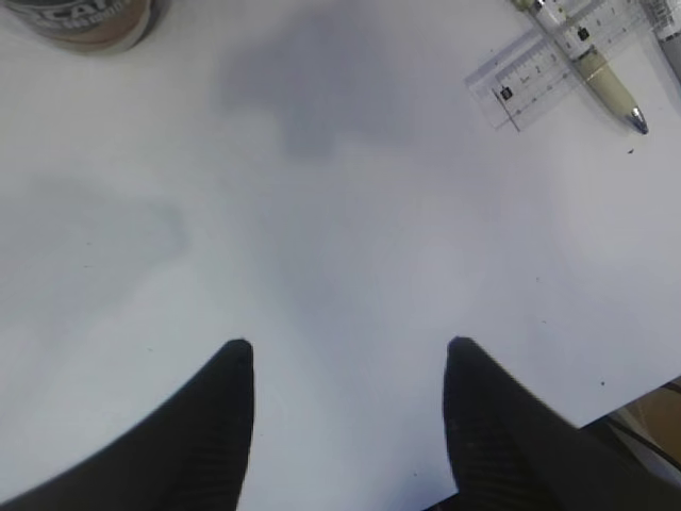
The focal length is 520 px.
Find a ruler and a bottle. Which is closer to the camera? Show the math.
Ruler: pixel (528, 77), depth ≈ 26.5 cm
Bottle: pixel (79, 26), depth ≈ 18.7 cm
Compare the depths: 18.7 < 26.5
Answer: bottle
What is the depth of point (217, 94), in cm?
23.9
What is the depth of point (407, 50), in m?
0.253
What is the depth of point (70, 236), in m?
0.233
